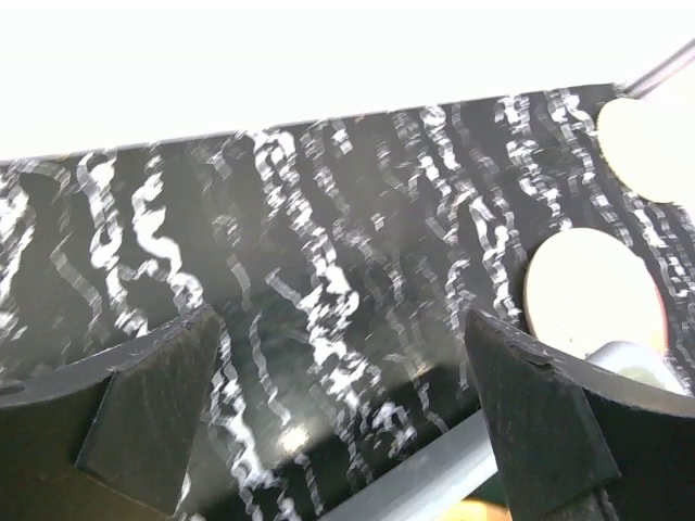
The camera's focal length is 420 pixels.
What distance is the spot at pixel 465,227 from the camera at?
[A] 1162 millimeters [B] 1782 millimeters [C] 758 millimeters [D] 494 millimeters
D

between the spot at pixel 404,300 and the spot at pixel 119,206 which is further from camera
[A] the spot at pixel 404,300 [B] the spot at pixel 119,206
A

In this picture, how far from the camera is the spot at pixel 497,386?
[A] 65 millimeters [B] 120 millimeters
B

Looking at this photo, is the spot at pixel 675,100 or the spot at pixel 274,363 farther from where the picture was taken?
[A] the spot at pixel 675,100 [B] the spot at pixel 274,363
A

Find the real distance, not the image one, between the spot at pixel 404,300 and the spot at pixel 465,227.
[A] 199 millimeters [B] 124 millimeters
B

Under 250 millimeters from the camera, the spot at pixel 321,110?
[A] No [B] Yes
A

